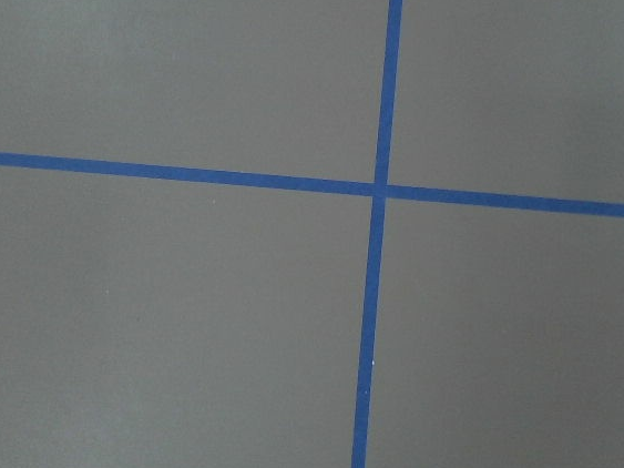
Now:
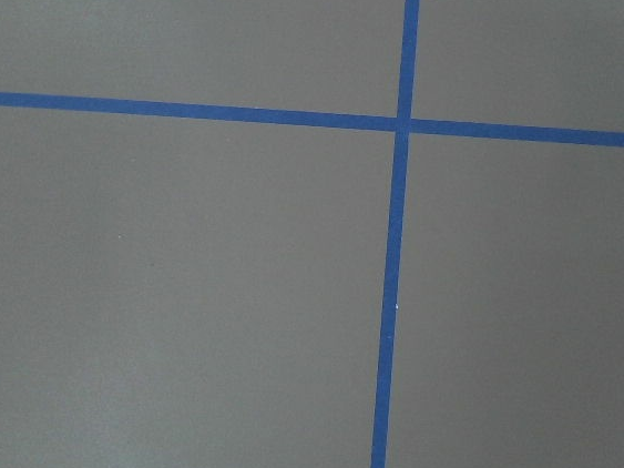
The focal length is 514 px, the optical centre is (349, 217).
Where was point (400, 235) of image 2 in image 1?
[376, 294]
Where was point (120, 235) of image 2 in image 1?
[108, 291]
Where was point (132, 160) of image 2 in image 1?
[122, 219]
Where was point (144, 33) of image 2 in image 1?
[138, 101]
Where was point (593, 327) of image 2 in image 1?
[560, 385]
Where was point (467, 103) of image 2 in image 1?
[440, 171]
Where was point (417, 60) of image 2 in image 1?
[393, 130]
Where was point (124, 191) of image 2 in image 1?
[114, 248]
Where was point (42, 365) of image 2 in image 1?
[28, 416]
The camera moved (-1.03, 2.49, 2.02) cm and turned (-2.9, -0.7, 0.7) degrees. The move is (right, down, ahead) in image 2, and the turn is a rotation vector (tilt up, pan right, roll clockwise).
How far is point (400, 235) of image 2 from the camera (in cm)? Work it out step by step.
In image 1: (376, 294)
Lens distortion: small
Without the rotation = (376, 294) rotated by (2.9, 0.7, -0.7) degrees = (383, 267)
Disparity in y = 267 - 235 = 32 px
Pixels from centre = 267 - 217 = 50 px
Depth = (focal length * move down - pixels from centre * move ahead) / disparity = (514 * 2.49 - 50 * 2.02) / 32 = (1279.86 - 101) / 32 = 1178.86 / 32 = 36.8 cm
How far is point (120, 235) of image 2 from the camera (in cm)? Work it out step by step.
In image 1: (108, 291)
Lens distortion: small
Without the rotation = (108, 291) rotated by (2.9, 0.7, -0.7) degrees = (118, 267)
Disparity in y = 267 - 235 = 32 px
Pixels from centre = 267 - 217 = 50 px
Depth = (focal length * move down - pixels from centre * move ahead) / disparity = (514 * 2.49 - 50 * 2.02) / 32 = (1279.86 - 101) / 32 = 1178.86 / 32 = 36.8 cm
